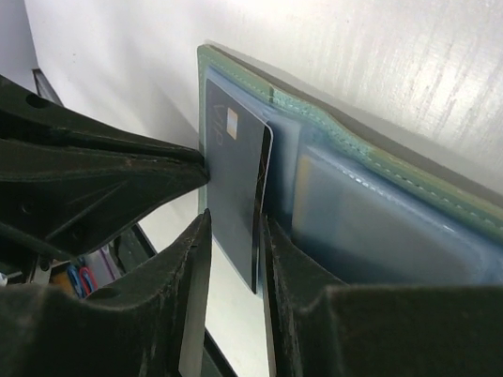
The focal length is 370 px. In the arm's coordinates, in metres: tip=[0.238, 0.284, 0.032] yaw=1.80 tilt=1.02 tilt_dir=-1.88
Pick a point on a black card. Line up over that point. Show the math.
Black card: pixel (238, 138)
Spot straight below the gripper: (251, 216)
Offset right in the image ≈ -0.008 m
Offset up in the image ≈ 0.032 m
Image right, in the arm's axes = (cos(yaw), sin(yaw)) = (cos(1.80), sin(1.80)) = (-0.227, 0.974)
Image up, in the arm's axes = (-sin(yaw), cos(yaw)) = (-0.974, -0.227)
Move = offset right × image right + offset up × image up = -0.008 × (-0.227, 0.974) + 0.032 × (-0.974, -0.227) = (-0.029, -0.015) m
Target = tip + move = (0.238, 0.284) + (-0.029, -0.015) = (0.209, 0.269) m
Distance to move = √((-0.029)² + (-0.015)²) = 0.033 m
Already lined up (within 0.02 m)? 0.033 ≥ 0.02, so no
